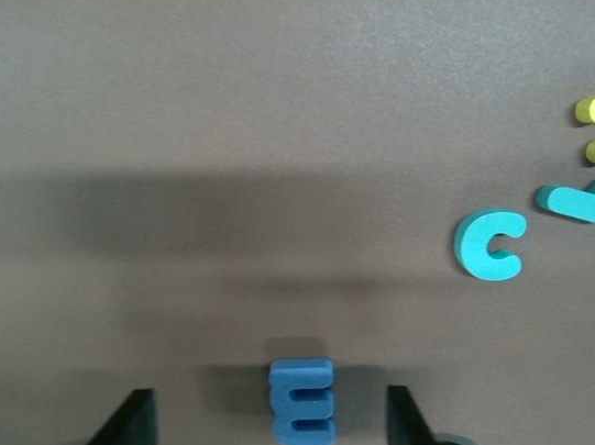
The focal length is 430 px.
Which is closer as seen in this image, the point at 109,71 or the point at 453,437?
the point at 109,71

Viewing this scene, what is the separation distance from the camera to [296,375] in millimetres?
156

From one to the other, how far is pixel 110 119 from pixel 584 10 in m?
0.16

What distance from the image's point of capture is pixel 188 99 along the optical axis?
0.467 feet

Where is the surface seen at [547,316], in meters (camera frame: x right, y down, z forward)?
(0.094, 0.036, 0.157)

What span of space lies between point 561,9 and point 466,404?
5.67 inches

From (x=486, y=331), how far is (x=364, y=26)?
0.12m

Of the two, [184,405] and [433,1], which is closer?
[433,1]

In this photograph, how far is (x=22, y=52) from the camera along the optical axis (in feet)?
0.46

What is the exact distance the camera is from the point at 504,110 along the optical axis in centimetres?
14.1

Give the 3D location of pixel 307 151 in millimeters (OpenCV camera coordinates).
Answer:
(3, -24, 145)

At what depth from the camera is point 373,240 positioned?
15.2cm

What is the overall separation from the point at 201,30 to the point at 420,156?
82 millimetres

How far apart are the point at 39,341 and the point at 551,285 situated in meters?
0.20

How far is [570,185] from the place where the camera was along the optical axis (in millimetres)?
146

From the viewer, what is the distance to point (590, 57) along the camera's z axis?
5.38 inches

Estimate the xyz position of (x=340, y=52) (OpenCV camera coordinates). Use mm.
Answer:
(14, -55, 138)

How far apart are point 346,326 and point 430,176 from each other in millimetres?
63

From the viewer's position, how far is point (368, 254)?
15.3 cm

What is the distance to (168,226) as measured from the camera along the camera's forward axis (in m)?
0.15

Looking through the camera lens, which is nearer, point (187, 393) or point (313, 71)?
point (313, 71)
